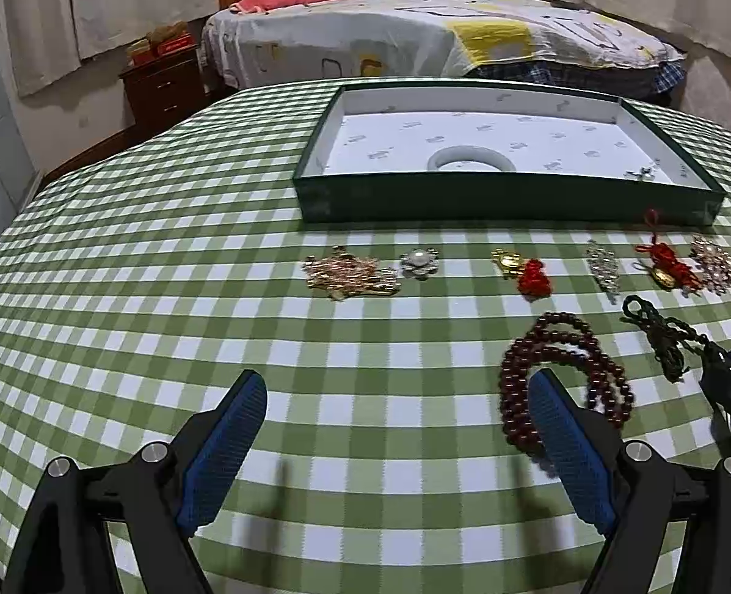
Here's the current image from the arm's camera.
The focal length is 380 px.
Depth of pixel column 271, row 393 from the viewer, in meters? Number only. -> 0.166
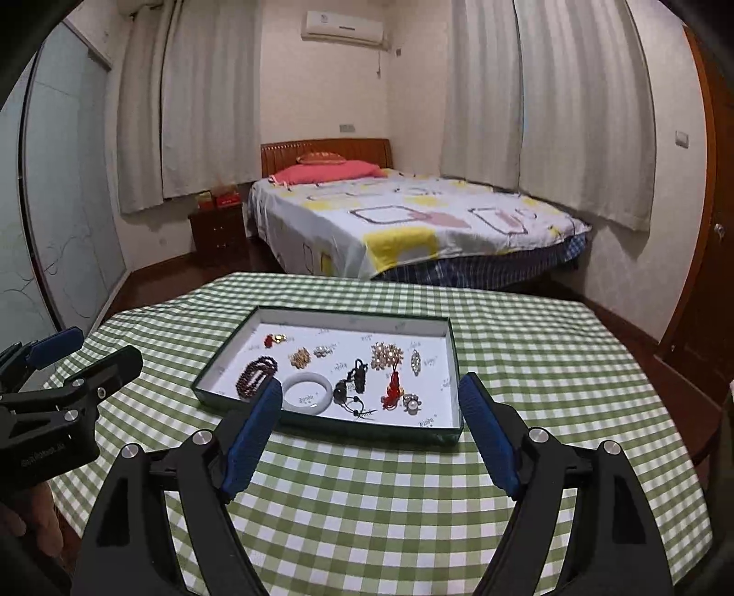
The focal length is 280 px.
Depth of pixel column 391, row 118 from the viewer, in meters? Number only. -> 2.563
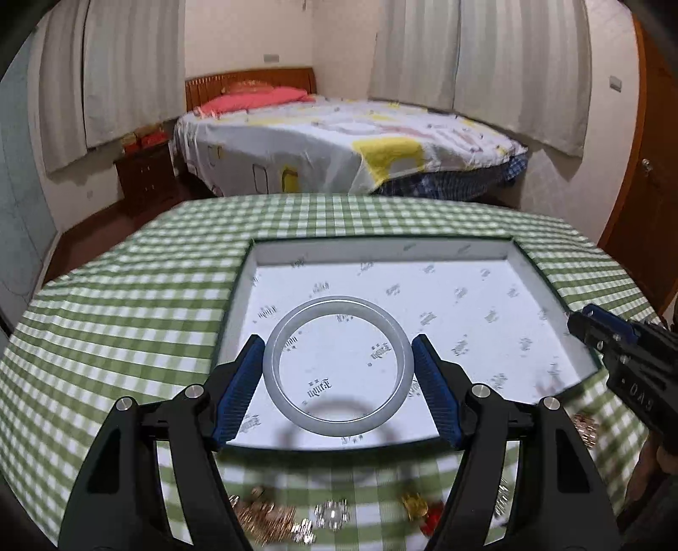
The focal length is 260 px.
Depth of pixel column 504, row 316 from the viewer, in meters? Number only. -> 0.234
